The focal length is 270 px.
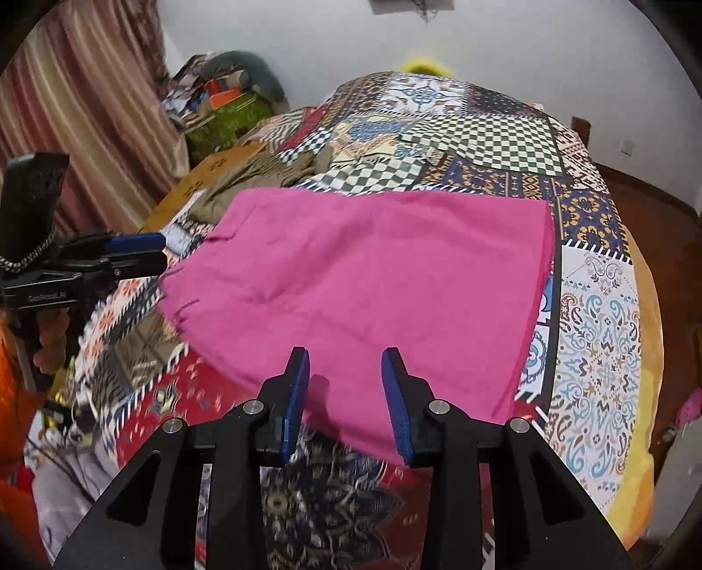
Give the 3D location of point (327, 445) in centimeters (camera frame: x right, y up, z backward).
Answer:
(-0.8, -7.9, -12.3)

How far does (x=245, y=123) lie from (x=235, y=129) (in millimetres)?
93

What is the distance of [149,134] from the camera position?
3.888ft

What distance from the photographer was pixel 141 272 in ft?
0.517

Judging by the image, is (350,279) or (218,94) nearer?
(350,279)

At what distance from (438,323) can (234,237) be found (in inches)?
8.23

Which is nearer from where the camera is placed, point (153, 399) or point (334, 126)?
point (153, 399)

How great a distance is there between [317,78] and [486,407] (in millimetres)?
1752

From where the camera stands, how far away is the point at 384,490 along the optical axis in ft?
0.359

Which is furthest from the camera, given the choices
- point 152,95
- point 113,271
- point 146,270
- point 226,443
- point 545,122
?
point 152,95

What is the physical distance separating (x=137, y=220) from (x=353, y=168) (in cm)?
158.1

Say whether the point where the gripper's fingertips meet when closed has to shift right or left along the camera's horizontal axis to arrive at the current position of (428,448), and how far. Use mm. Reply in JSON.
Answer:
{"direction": "right", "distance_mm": 23}

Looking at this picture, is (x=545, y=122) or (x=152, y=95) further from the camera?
(x=152, y=95)

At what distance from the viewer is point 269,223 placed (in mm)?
254

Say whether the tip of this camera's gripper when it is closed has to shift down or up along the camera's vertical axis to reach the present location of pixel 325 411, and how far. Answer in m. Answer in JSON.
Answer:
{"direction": "down", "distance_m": 0.025}

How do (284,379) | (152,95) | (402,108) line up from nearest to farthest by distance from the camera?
(284,379)
(402,108)
(152,95)

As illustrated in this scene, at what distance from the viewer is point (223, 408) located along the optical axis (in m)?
0.137

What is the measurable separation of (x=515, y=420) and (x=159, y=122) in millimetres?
2054

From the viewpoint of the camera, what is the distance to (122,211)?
3.821ft

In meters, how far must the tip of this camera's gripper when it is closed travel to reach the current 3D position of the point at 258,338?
0.065

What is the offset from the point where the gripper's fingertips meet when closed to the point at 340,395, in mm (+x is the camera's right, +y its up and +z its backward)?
(-2, -18, -6)

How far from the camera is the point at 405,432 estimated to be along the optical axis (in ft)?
0.235

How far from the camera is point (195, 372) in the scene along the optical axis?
16.0 centimetres

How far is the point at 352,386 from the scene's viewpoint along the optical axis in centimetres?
13.9

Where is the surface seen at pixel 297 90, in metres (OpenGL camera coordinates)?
(-0.288, 1.268, -1.345)

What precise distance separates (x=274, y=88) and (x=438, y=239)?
1704 mm

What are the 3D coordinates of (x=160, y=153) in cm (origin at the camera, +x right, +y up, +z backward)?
(-117.7, 89.3, -128.9)
